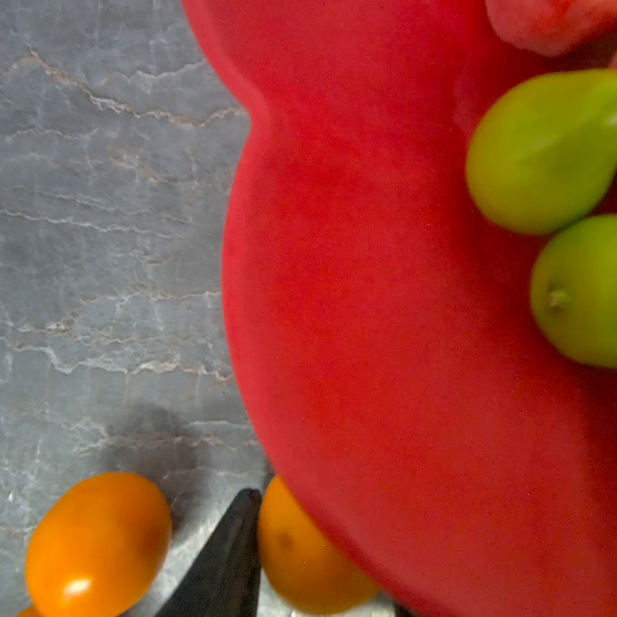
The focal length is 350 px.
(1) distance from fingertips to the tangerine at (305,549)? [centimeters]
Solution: 2.1 cm.
